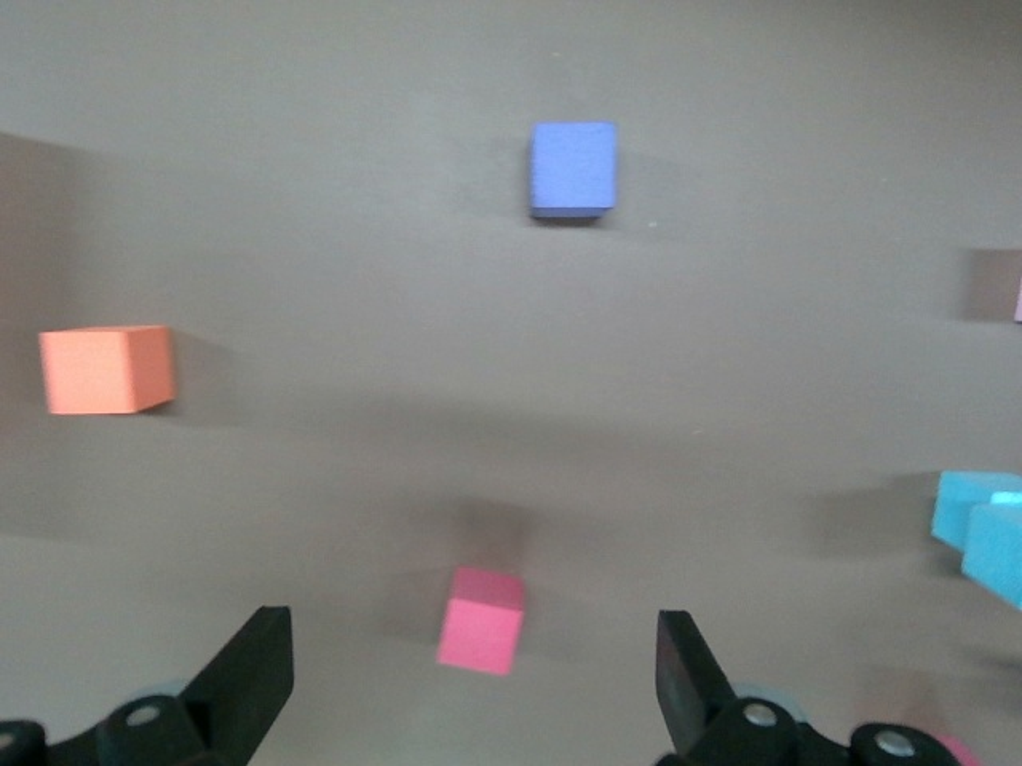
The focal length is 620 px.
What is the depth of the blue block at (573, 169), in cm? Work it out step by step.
Real span ≈ 5.9 cm
Edges: (532, 169), (615, 169)
Span in pixels = 615 − 532 = 83 px
Depth = focal length × real span ÷ span in pixels = 620 × 5.9 ÷ 83 = 44.1 cm
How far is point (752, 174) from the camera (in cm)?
49.6
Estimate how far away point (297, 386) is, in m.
0.52
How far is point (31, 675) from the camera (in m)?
0.56
